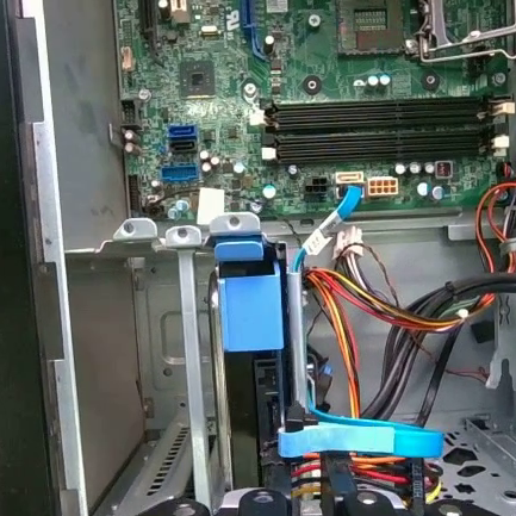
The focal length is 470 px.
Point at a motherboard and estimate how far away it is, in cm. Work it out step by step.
Position in the image: (263, 106)
Opposite edges: (122, 110), (510, 110)
Size in the image = 510 − 122 = 388 px
True size ≈ 23.7 cm
Depth = focal length × true size ÷ size in the image = 470 × 23.7 ÷ 388 = 28.7 cm
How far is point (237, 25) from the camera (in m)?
0.294
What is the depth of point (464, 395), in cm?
32.7
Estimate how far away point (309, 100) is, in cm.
29.7
